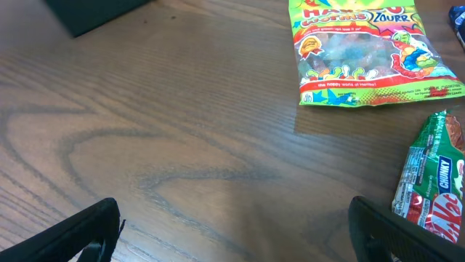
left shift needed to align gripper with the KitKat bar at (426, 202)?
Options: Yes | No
No
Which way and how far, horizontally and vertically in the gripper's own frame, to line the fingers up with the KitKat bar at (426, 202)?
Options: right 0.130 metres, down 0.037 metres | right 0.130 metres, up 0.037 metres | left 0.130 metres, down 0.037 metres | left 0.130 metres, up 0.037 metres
right 0.130 metres, down 0.037 metres
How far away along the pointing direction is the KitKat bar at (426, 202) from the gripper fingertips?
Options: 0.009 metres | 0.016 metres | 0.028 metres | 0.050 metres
0.050 metres
